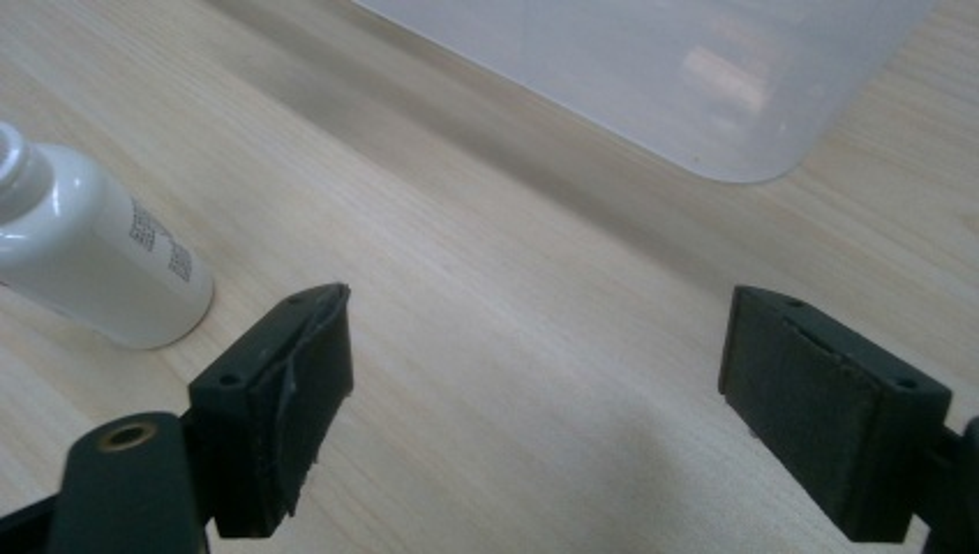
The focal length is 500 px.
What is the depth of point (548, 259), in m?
0.150
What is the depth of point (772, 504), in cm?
12.1
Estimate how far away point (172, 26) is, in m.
0.199
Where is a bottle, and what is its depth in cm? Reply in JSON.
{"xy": [98, 261], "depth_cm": 10.8}
